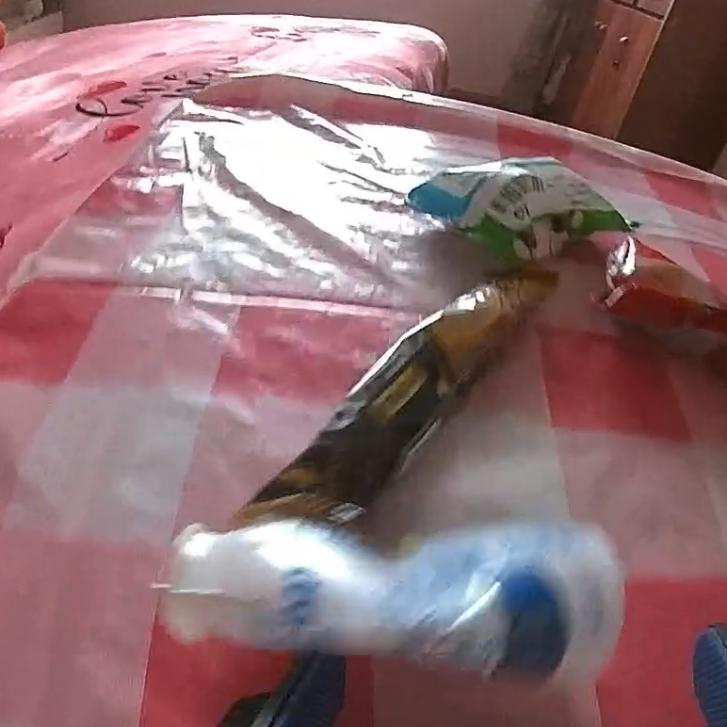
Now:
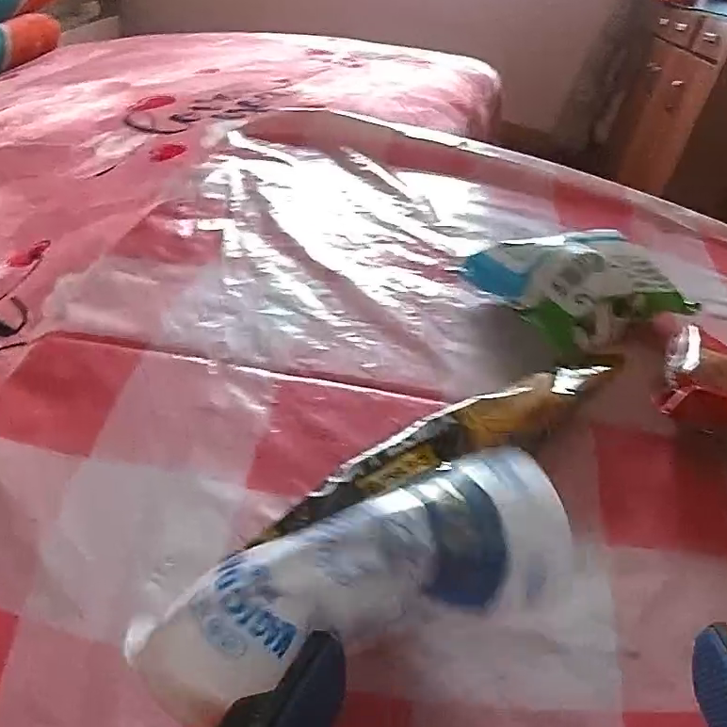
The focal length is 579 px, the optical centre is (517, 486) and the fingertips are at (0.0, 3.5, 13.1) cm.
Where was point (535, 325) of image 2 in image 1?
[477, 240]
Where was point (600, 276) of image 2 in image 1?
[538, 195]
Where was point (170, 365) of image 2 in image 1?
[139, 300]
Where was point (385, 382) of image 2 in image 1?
[340, 300]
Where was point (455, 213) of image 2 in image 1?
[402, 156]
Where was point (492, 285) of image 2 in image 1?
[436, 210]
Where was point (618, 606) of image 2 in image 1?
[571, 484]
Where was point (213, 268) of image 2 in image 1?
[174, 217]
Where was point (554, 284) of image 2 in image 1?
[493, 203]
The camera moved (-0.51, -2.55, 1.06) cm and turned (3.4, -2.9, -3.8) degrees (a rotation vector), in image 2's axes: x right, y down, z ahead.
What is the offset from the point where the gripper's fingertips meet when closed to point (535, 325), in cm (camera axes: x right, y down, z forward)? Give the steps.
Match in image 1: (477, 240)
Lens distortion: too large to triangulate
Depth by eye ≈ 22.1 cm
Right of the camera ≈ 0.7 cm
Down from the camera ≈ -6.3 cm
From the fingertips = (right, down, depth) - fingertips = (0.7, -6.3, 22.1) - (0.0, 3.5, 13.1) = (0.7, -9.8, 9.0) cm
Is that point where the fingertips would close? no
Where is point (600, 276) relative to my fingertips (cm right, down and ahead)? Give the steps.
Match in image 1: (538, 195)
Lens distortion: too large to triangulate
Depth by eye ≈ 23.0 cm
Right of the camera ≈ 3.5 cm
Down from the camera ≈ -8.8 cm
From the fingertips = (right, down, depth) - fingertips = (3.5, -8.8, 23.0) - (0.0, 3.5, 13.1) = (3.5, -12.3, 9.9) cm
Is that point where the fingertips would close? no
